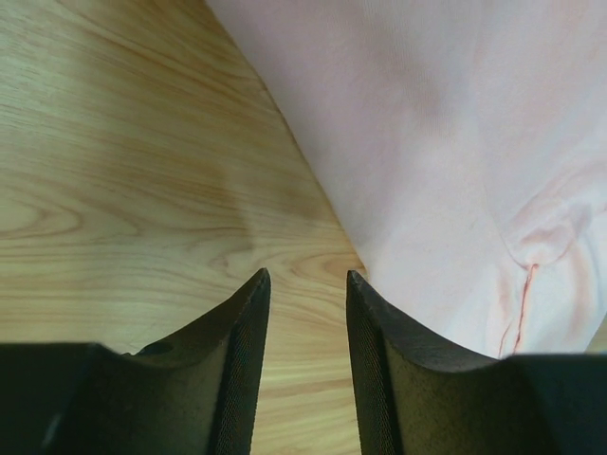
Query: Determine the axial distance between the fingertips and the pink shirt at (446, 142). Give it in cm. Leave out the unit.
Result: 4.6
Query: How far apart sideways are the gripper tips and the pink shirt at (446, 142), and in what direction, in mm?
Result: 57 to the right
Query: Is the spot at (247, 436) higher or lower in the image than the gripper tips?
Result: lower
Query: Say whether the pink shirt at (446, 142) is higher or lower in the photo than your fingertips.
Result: higher
